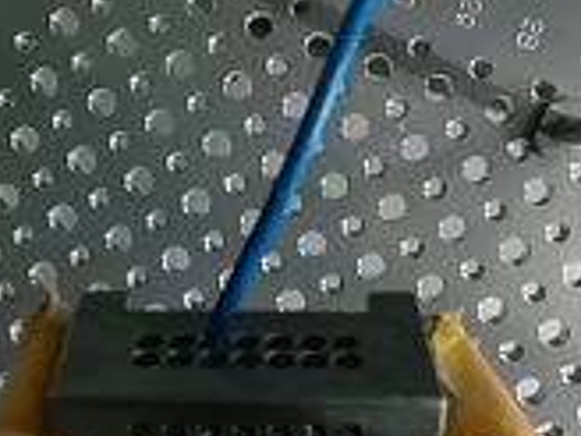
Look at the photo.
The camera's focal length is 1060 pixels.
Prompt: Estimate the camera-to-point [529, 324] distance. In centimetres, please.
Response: 34.2 cm.

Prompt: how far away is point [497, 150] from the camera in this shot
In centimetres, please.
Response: 33.8 cm.

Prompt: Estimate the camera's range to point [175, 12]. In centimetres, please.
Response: 33.7 cm.

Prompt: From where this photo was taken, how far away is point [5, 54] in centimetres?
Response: 34.0 cm.

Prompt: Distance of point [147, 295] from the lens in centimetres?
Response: 34.6 cm.

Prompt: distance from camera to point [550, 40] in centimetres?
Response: 33.4 cm.

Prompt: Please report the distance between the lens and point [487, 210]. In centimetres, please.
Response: 34.3 cm.

